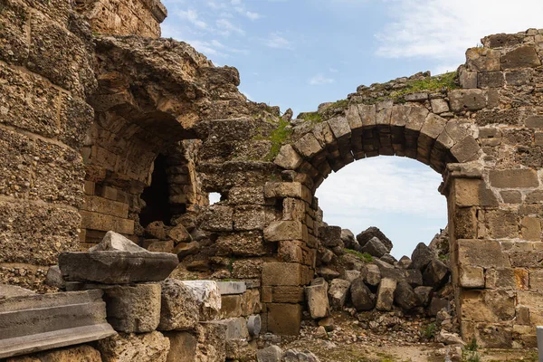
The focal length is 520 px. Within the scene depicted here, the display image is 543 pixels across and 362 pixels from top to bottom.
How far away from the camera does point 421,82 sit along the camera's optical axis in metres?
8.33

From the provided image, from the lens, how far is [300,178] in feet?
27.8

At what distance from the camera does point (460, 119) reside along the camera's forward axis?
7.71 metres

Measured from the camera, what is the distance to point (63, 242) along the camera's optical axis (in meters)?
3.02

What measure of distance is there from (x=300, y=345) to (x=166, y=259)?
477 centimetres

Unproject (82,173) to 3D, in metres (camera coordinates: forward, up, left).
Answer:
(3.28, 0.05, 1.19)

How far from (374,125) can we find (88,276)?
6156 millimetres

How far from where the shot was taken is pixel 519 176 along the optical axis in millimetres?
7359

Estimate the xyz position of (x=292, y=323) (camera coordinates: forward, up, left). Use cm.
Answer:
(779, -214, -32)

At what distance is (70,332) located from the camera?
2236mm

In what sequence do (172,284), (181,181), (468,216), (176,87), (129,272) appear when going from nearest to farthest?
1. (129,272)
2. (172,284)
3. (468,216)
4. (176,87)
5. (181,181)

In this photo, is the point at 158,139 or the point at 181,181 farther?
the point at 181,181

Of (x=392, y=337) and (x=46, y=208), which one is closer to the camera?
(x=46, y=208)

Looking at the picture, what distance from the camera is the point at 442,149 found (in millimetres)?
7883

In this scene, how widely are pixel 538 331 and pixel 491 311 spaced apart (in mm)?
2093

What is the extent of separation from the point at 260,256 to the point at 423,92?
3578 millimetres

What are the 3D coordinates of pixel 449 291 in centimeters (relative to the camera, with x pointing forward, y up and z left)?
(873, -186, -299)

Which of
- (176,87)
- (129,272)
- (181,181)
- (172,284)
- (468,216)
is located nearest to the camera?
(129,272)

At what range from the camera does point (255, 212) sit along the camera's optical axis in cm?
819

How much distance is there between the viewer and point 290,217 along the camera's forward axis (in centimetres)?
805

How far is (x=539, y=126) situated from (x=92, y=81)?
21.3ft

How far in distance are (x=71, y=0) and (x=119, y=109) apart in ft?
18.1

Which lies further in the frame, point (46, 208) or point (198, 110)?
point (198, 110)
